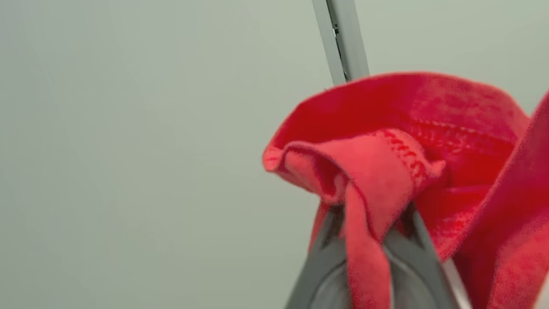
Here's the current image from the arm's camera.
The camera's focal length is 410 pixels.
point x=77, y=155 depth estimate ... 56.9cm.
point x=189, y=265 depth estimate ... 64.4cm.
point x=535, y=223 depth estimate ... 8.5cm.
